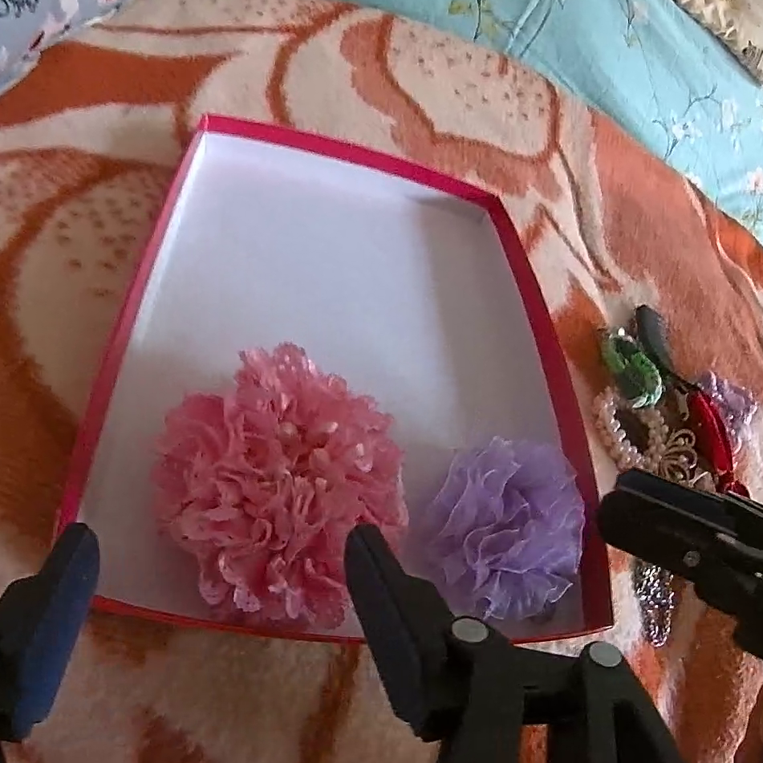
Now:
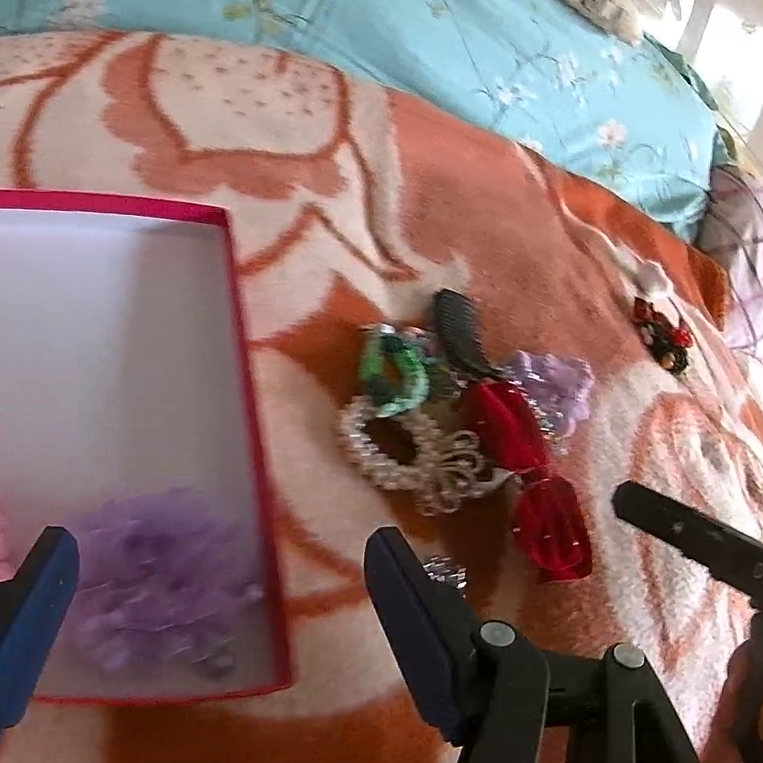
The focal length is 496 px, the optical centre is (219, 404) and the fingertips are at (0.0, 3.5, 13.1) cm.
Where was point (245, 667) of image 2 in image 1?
[562, 613]
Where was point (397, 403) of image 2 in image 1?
[646, 397]
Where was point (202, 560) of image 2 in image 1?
[560, 510]
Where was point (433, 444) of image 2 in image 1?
[663, 439]
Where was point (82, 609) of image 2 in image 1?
[473, 549]
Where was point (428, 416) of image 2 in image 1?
[659, 413]
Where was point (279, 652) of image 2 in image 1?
[591, 600]
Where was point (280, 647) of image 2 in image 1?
[594, 596]
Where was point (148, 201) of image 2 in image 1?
[425, 171]
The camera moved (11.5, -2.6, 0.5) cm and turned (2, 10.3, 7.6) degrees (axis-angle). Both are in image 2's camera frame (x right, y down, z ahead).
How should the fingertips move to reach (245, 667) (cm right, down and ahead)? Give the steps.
Match in image 1: (562, 613)
Lens distortion: too large to triangulate
Depth by eye: about 17.4 cm
Right of the camera: about 1.0 cm
Down from the camera: about 10.3 cm
From the fingertips = (right, down, depth) - fingertips = (1.0, 10.3, 17.4) - (0.0, 3.5, 13.1) = (1.0, 6.8, 4.3) cm
Would the fingertips close on that exact spot? no
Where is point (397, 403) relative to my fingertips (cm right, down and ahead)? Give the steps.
Match in image 1: (646, 397)
Lens distortion: too large to triangulate
Depth by eye: about 25.1 cm
Right of the camera: about 9.5 cm
Down from the camera: about -0.1 cm
From the fingertips = (right, down, depth) - fingertips = (9.5, -0.1, 25.1) - (0.0, 3.5, 13.1) = (9.5, -3.6, 12.0) cm
Would the fingertips close on that exact spot? no
